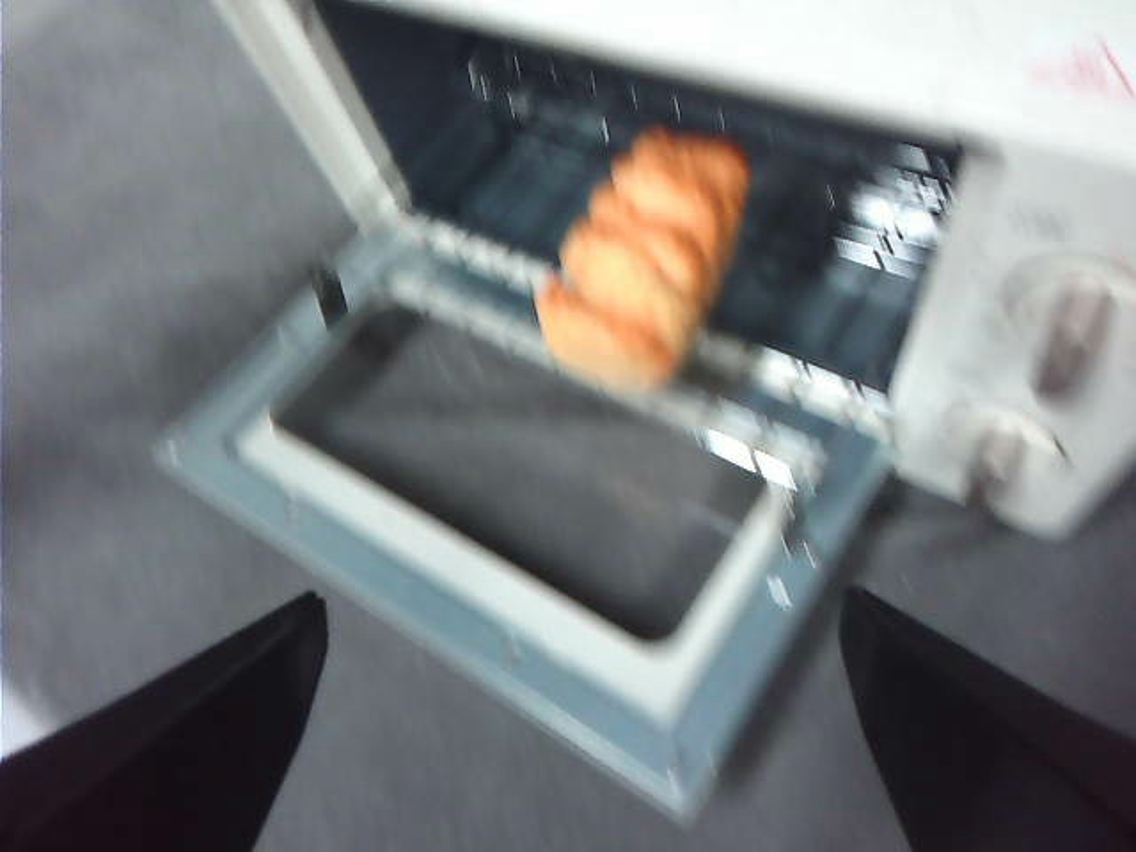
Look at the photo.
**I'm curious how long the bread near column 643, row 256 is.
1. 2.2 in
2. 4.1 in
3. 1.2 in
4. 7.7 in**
2

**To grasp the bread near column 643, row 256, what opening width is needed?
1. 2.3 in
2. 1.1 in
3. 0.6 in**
1

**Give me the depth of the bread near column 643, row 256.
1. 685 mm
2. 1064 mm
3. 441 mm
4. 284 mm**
4

